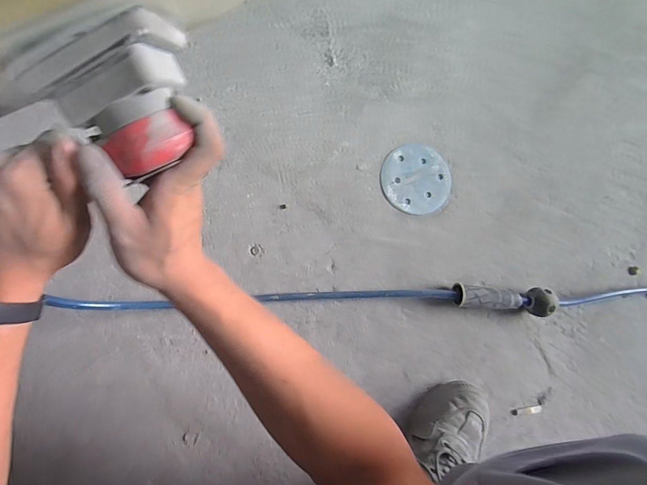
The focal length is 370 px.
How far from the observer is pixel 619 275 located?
696 mm

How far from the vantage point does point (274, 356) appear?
300 mm

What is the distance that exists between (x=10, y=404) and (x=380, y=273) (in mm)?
485

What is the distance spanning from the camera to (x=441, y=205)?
634 millimetres

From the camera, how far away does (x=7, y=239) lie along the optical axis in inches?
8.70

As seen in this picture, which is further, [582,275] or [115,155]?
[582,275]

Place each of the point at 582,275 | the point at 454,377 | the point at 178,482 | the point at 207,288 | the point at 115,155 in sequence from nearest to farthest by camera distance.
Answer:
1. the point at 115,155
2. the point at 207,288
3. the point at 178,482
4. the point at 454,377
5. the point at 582,275

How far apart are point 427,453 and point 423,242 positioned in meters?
0.307

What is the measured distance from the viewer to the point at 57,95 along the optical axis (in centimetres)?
21.7

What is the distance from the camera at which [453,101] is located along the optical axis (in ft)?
2.159

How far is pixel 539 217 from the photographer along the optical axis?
0.670 m

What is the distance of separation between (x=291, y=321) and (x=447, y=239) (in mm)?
291

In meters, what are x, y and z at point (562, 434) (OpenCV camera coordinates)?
(0.385, 0.314, 0.650)

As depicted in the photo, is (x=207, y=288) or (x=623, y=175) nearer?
(x=207, y=288)

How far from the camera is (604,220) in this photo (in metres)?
0.696

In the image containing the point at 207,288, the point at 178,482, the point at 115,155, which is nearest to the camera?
the point at 115,155

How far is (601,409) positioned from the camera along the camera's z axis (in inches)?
26.49

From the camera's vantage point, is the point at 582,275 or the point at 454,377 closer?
the point at 454,377

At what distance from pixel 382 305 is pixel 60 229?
0.464 metres

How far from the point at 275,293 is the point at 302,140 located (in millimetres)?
250

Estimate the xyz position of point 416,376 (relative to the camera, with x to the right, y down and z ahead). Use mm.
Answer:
(142, 210, 596)

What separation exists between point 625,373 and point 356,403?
23.58 inches

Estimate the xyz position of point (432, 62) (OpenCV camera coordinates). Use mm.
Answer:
(182, -311, 659)
